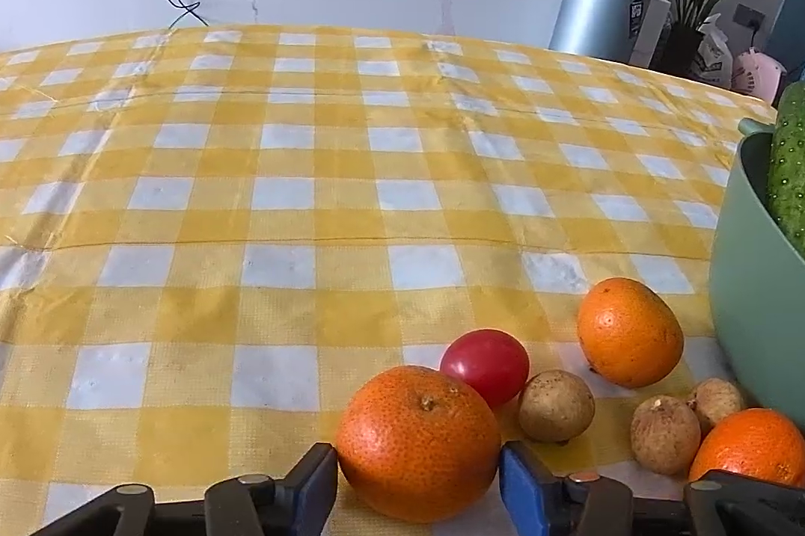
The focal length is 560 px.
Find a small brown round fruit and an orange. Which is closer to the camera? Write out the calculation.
Small brown round fruit: at (553, 401), depth ≈ 18.0 cm
Orange: at (417, 435), depth ≈ 13.9 cm
Depths: 13.9 < 18.0
Closer: orange
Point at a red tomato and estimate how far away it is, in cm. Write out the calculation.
Pixel: (491, 360)
Opposite edges: (456, 340), (523, 387)
Apparent size = √((523 - 456)² + (387 - 340)²) = 82 px
Physical size ≈ 2.8 cm
Distance = focal length · physical size / apparent size = 560 · 2.8 / 82 = 19.1 cm
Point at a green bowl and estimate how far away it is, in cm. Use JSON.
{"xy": [791, 340], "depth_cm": 17.2}
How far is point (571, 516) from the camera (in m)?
0.104
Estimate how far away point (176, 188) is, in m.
0.256
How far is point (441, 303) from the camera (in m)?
0.230
